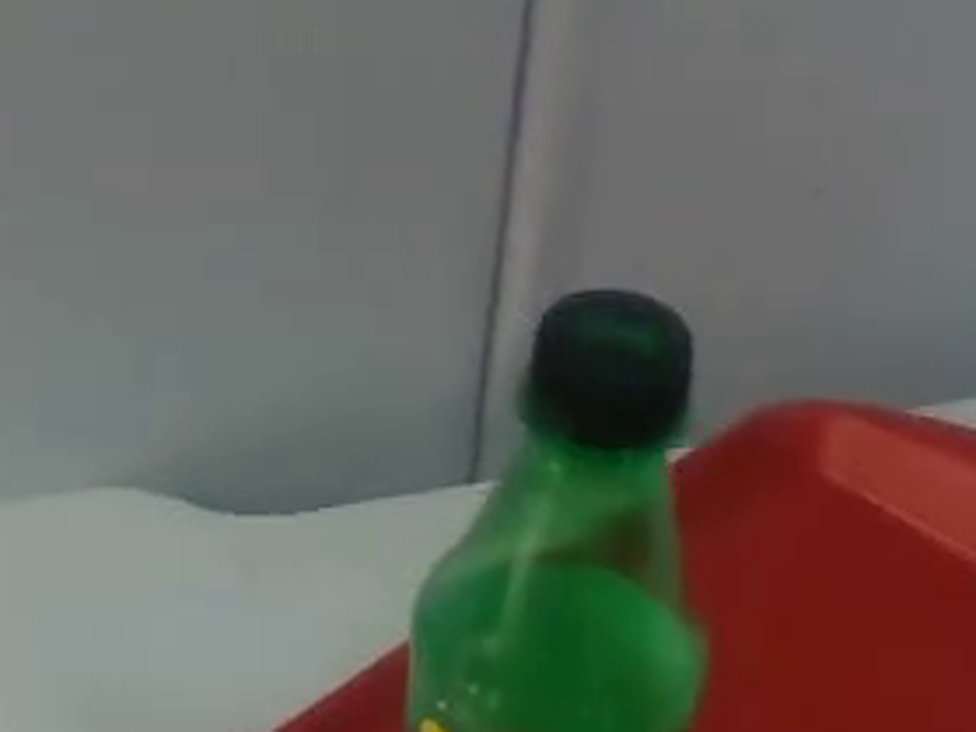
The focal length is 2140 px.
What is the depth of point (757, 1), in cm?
64.9
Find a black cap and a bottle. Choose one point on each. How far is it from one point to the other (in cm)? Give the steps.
Black cap: at (610, 369), depth: about 37.5 cm
Bottle: at (554, 639), depth: about 41.1 cm
Gap in the image plane: about 4.8 cm
Depth gap = 41.1 - 37.5 = 3.6 cm
Distance = sqrt(gap in the image plane^2 + depth gap^2) = sqrt(4.8^2 + 3.6^2) = 6.0 cm
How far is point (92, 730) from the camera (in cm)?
63.5
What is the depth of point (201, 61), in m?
0.61
